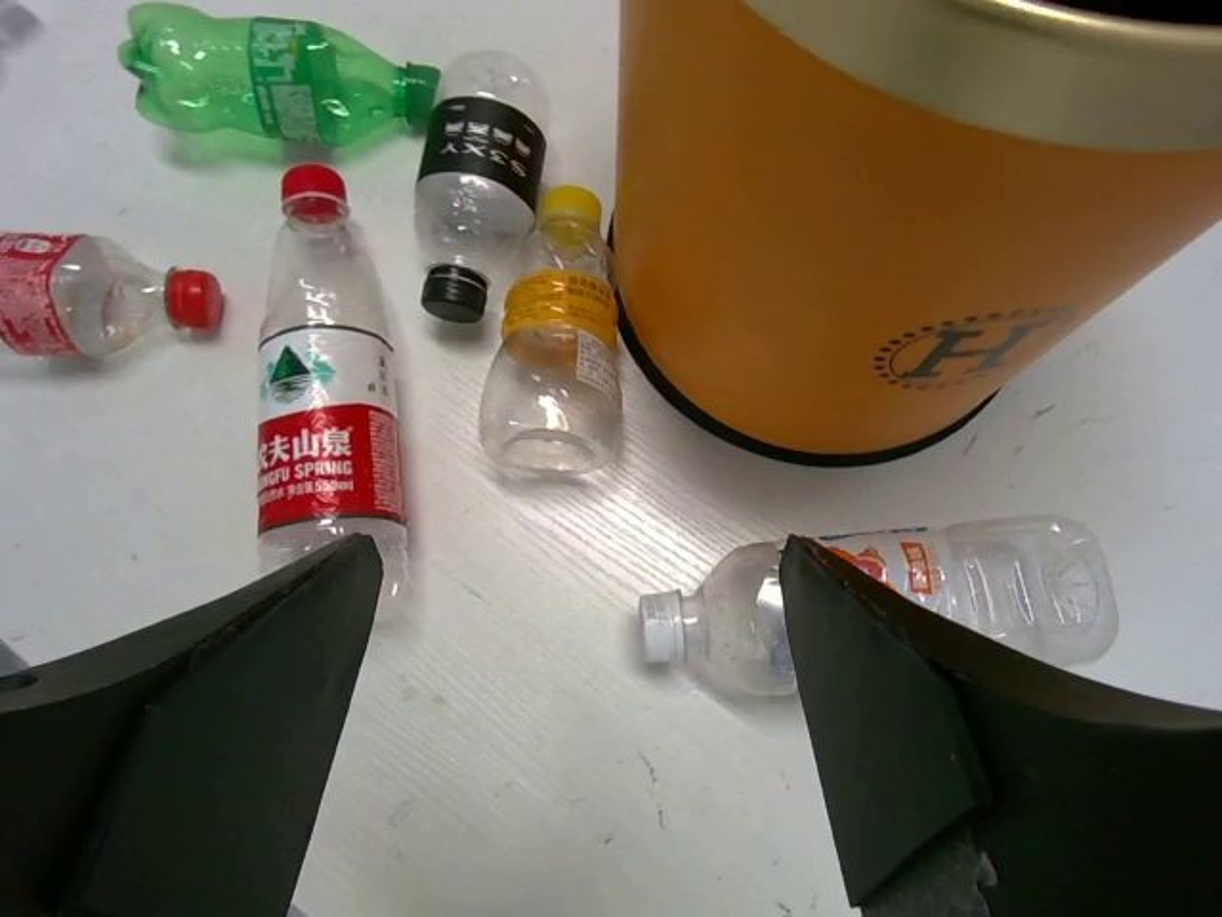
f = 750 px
For someone opposite the camera, to bring the green bottle at <294, 81> closer to the black-labelled bottle at <485, 148>, should I say move it to your left or right? left
If a cursor that belongs on the black-labelled bottle at <485, 148> sat on the green bottle at <294, 81> instead, which way would it be off, left or right? left
